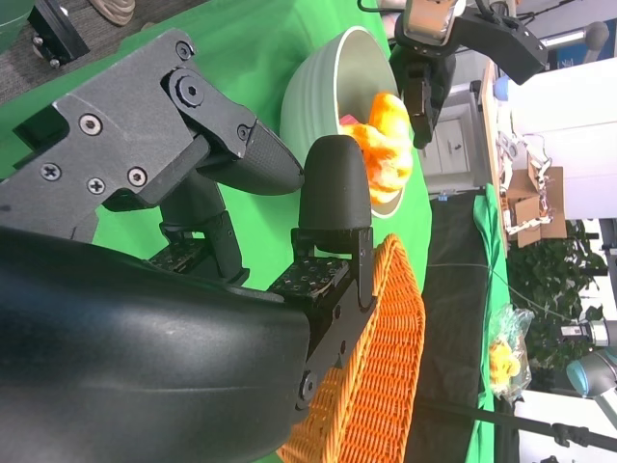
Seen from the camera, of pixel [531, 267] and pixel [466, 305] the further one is pixel [531, 267].
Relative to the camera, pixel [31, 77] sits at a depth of 27.1in.
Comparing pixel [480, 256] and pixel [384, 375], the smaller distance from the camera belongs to pixel [384, 375].
